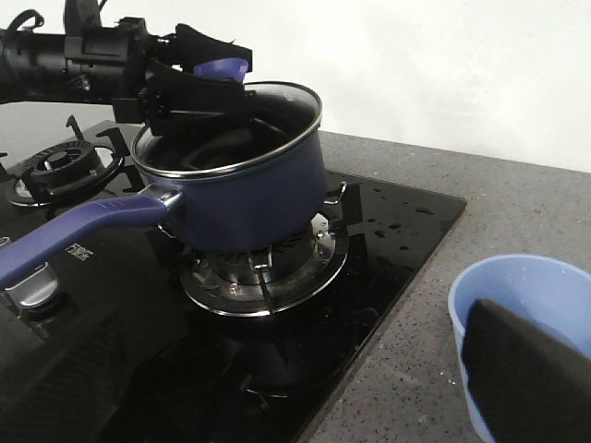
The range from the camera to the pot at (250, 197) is 34.3 centimeters.
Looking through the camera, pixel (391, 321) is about 37.6 centimeters away.
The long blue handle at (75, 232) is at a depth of 28.2 centimeters.
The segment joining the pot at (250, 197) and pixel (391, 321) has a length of 15.6 centimeters.
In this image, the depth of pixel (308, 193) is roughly 38.1 centimeters.
